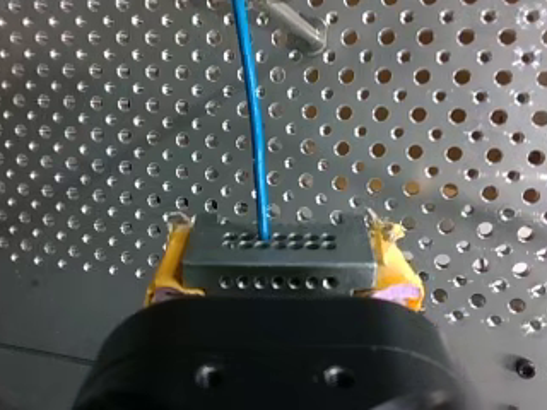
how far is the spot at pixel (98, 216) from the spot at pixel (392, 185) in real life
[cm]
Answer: 21cm.
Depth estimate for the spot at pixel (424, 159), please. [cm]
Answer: 30cm.
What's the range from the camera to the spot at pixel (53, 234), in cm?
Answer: 39cm.
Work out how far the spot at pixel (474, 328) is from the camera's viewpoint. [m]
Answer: 0.30m.
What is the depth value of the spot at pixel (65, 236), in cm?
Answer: 38cm.
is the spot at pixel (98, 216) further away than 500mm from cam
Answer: No.
